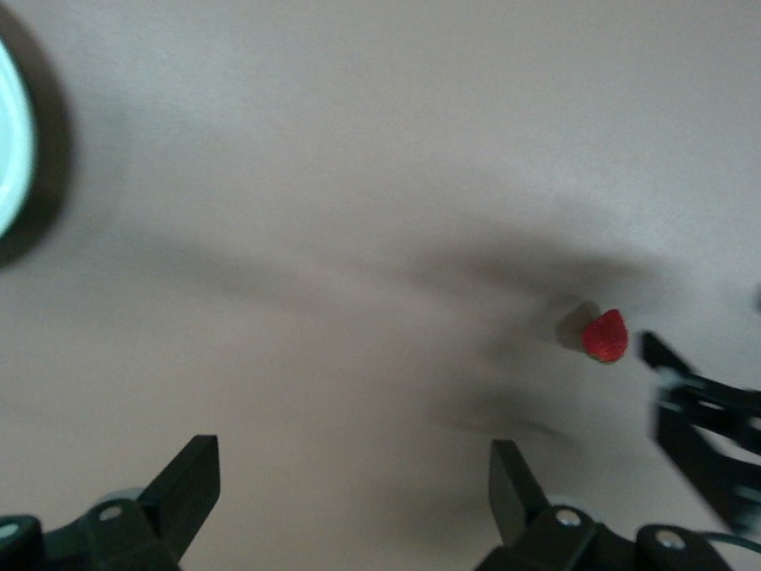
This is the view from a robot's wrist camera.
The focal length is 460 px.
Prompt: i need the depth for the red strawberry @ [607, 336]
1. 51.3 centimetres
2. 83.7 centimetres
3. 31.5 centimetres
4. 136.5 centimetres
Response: 3.

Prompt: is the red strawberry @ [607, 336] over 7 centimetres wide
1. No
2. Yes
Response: 1.

